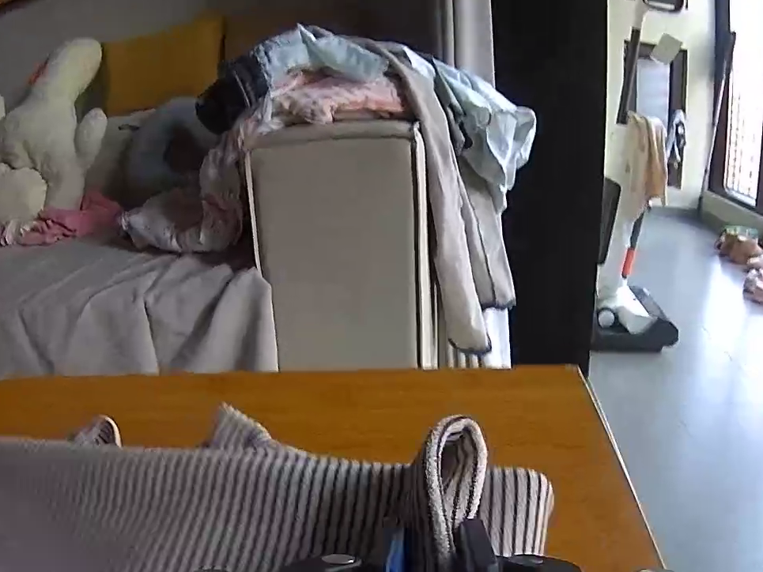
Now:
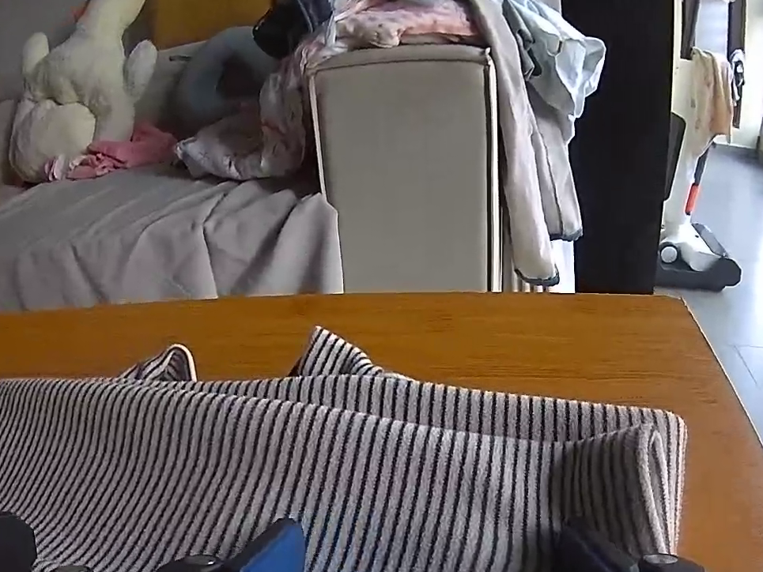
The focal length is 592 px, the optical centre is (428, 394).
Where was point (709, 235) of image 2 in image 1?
[647, 297]
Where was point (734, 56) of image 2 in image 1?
[675, 117]
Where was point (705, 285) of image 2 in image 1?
[643, 347]
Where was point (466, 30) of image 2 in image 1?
[396, 106]
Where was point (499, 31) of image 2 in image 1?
[429, 106]
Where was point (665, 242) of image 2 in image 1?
[602, 306]
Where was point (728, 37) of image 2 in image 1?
[669, 98]
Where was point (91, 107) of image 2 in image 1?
[43, 172]
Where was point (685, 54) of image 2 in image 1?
[620, 118]
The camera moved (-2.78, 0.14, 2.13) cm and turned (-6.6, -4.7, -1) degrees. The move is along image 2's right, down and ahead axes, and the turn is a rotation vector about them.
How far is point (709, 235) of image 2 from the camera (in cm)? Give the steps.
In image 1: (647, 297)
Lens distortion: too large to triangulate
Depth by eye ≈ 166.7 cm
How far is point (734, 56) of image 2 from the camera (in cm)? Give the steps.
In image 1: (675, 117)
Lens distortion: too large to triangulate
Depth by eye ≈ 293.1 cm
